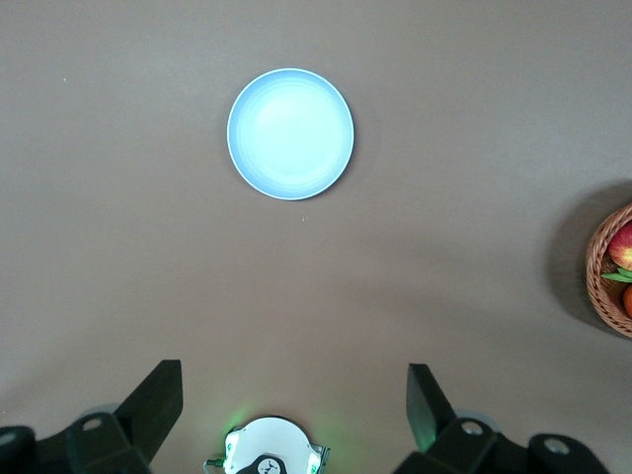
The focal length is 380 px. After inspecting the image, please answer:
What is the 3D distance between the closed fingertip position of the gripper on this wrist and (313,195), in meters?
0.468

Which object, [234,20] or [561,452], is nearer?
[561,452]

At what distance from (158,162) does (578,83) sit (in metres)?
0.675

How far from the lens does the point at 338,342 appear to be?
2.268ft

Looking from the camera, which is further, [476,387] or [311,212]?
[476,387]

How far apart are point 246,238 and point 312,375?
0.928ft

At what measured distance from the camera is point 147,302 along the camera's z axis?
70.2cm

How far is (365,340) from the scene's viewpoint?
68.7cm

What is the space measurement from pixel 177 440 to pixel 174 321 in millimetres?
259

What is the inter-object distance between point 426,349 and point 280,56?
549mm

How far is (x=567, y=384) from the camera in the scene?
679 mm

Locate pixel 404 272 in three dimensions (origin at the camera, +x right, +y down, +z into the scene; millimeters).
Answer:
(146, 53, 655)

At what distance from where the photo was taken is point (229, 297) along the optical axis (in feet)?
2.257

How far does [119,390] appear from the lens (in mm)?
746

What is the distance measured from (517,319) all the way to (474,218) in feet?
0.646

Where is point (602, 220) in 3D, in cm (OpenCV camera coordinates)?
(45.9, -3.3, 61.3)

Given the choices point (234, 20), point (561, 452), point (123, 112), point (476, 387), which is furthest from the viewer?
point (476, 387)

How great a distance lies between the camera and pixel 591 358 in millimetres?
665

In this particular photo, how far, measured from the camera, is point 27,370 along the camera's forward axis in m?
0.750

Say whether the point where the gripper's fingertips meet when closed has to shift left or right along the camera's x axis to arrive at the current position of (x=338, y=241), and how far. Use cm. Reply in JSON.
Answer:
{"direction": "right", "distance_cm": 4.3}

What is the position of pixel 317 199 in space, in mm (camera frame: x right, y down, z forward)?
(-3, -69, 639)

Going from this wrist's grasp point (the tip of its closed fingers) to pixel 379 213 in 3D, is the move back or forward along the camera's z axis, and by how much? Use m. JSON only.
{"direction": "forward", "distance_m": 0.472}

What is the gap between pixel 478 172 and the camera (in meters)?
0.611

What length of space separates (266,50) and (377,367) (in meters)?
0.571

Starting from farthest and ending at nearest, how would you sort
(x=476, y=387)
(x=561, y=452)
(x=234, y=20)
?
1. (x=476, y=387)
2. (x=234, y=20)
3. (x=561, y=452)

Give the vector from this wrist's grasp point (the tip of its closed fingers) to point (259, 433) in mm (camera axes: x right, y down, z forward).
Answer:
(-101, 294, 542)

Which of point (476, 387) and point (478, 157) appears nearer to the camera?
point (478, 157)
